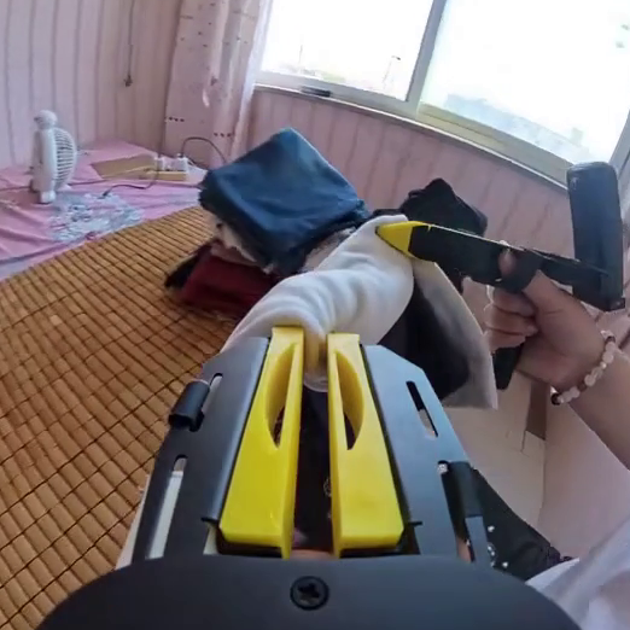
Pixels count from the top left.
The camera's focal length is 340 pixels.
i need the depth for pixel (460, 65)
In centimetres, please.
125 centimetres

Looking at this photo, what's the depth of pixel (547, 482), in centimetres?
118 centimetres

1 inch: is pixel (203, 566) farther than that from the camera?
yep

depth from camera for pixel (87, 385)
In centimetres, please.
48 centimetres

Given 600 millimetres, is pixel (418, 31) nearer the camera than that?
nope

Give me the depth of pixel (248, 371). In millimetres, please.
98 millimetres

